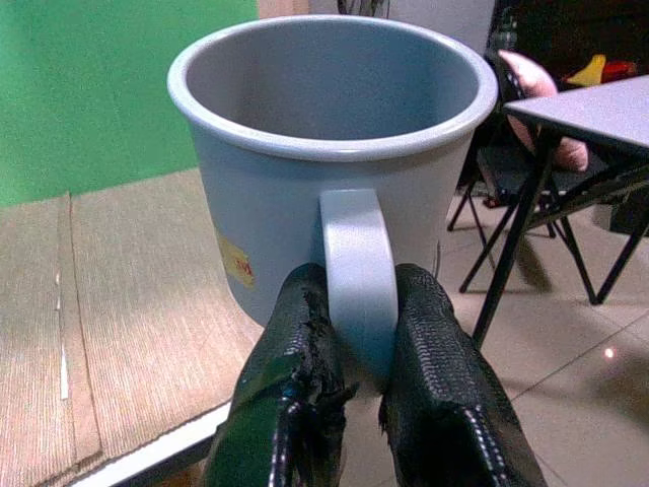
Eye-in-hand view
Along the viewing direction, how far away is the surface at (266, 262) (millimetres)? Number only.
112
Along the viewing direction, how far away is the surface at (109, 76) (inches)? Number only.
15.9
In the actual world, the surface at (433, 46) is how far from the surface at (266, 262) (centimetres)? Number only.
8.0
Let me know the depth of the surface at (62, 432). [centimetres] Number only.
23.0
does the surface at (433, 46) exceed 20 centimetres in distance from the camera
No
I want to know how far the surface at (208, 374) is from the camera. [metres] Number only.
0.260
